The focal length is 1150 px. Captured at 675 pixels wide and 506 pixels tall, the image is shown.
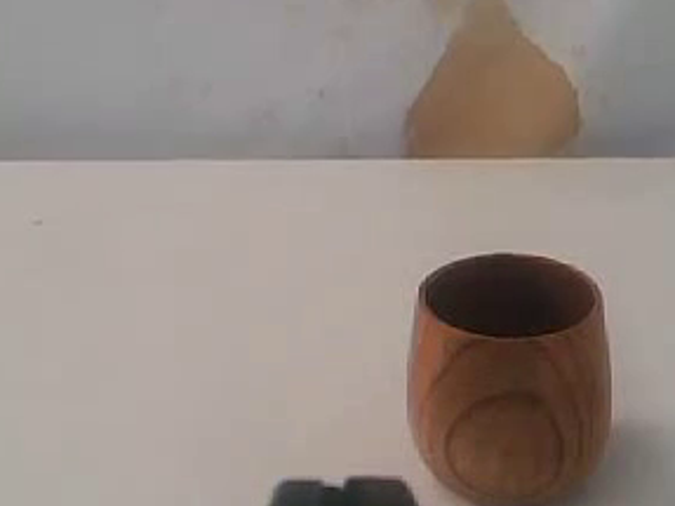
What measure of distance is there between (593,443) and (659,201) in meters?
0.306

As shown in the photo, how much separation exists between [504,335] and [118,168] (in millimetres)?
402

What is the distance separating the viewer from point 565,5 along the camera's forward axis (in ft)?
2.416

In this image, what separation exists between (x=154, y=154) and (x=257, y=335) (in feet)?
0.951

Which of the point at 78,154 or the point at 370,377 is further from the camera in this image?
the point at 78,154

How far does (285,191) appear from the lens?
728 millimetres

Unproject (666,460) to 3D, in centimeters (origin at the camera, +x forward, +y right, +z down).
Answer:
(45.6, 12.8, 8.1)

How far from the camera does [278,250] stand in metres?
0.647

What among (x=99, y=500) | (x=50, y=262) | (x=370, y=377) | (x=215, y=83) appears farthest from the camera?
(x=215, y=83)

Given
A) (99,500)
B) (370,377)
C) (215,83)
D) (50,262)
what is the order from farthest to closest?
(215,83)
(50,262)
(370,377)
(99,500)

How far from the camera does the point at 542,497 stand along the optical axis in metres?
0.421

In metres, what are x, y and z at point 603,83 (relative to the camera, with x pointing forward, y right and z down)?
(0.756, 0.173, -0.110)

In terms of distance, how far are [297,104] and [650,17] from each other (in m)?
0.235

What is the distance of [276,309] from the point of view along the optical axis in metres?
0.582

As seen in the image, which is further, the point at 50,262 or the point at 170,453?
the point at 50,262

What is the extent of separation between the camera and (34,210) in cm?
71.5

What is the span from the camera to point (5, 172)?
78.0 cm

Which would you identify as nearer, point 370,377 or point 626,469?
point 626,469

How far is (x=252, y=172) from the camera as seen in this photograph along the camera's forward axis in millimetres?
766

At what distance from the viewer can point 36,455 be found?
474 mm

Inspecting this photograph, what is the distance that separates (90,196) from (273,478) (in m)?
0.337

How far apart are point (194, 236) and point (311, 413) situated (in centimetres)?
20.6

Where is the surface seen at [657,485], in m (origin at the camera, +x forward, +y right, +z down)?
(0.443, 0.121, 0.088)
